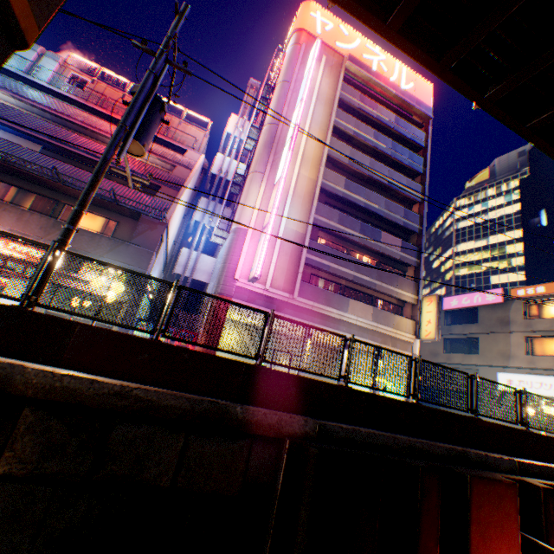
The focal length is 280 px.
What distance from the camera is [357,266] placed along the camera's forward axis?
2033cm

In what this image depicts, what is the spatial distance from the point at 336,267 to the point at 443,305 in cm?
1868

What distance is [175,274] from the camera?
70.1 ft

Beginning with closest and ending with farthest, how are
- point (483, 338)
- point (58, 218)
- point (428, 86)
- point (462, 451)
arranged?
point (462, 451) < point (58, 218) < point (483, 338) < point (428, 86)

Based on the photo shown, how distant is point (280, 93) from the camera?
21.7 metres

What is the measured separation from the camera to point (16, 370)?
4012 millimetres

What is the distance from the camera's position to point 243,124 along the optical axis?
25.2 meters

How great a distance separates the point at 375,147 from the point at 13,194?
993 inches

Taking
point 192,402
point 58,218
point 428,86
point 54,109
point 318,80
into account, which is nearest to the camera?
point 192,402

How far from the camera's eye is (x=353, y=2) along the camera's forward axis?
651cm

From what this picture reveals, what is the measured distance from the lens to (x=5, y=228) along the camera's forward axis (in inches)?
493

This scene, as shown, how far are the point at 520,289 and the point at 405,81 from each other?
74.6 ft

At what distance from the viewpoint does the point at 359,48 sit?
26.3 metres

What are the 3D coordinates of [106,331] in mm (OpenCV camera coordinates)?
(-2992, 947, 4848)

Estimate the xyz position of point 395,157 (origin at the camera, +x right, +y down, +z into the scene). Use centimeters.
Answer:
(1050, -1057, 2461)

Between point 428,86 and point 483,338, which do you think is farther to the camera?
point 428,86

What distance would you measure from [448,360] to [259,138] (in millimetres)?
28088

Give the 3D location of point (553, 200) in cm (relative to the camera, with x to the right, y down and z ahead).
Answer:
(4967, -1376, 4975)

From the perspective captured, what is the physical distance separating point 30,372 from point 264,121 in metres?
22.9

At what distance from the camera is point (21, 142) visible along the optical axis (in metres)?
16.2

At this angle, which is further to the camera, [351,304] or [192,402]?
[351,304]

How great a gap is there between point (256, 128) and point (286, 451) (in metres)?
22.2

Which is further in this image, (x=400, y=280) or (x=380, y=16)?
(x=400, y=280)
